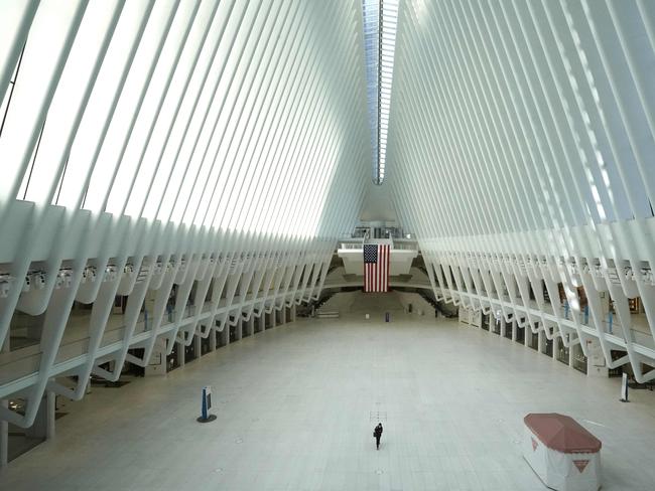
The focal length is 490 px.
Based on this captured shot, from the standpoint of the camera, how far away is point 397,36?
86.0ft

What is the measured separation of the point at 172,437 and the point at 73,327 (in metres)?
4.89

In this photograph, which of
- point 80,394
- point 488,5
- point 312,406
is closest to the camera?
point 80,394

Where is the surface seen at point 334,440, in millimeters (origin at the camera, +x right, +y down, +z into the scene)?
(185, 5520, 13750)

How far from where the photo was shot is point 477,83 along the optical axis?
1720cm

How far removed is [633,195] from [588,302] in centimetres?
636

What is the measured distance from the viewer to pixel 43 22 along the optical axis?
23.3 ft

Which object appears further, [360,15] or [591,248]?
[360,15]

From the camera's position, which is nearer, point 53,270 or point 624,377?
point 53,270

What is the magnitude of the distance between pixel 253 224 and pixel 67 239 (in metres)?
11.8

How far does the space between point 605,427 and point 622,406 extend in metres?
2.39

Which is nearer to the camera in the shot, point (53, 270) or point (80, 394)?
point (53, 270)

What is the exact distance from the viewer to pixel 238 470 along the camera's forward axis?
11.9m

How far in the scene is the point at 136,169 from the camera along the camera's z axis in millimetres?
10609

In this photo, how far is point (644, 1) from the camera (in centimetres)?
714

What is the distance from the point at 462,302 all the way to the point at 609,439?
62.4 feet

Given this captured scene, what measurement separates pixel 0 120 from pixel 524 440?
43.3 feet

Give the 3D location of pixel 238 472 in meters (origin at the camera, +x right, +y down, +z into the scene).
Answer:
(-2.17, 5.53, 11.83)

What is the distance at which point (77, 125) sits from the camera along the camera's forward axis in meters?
7.91

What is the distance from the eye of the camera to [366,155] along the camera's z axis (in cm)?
3897

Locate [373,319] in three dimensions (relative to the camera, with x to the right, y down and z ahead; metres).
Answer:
(3.58, 5.79, 37.94)

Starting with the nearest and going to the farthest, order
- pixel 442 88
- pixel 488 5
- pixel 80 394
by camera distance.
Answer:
pixel 80 394, pixel 488 5, pixel 442 88

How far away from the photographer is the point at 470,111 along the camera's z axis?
61.2 ft
